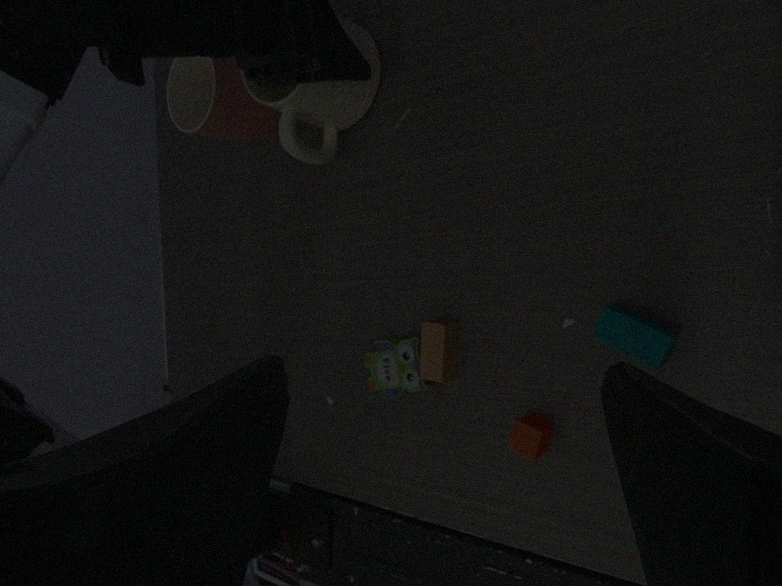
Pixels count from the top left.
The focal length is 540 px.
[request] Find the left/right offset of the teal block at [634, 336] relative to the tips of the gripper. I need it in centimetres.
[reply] Right: 12.5 cm.
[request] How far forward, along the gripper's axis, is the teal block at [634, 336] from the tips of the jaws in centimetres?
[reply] 13.6 cm.
